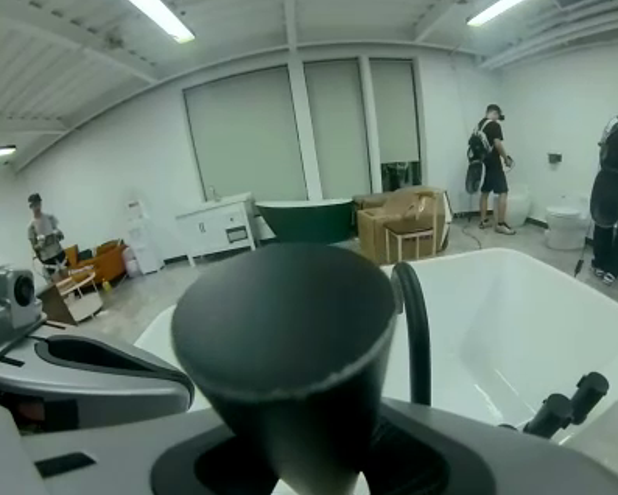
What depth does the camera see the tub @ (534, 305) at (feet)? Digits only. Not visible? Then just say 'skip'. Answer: 2.0
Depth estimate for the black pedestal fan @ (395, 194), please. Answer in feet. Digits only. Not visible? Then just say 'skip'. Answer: skip
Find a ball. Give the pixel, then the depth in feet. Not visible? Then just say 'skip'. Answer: skip
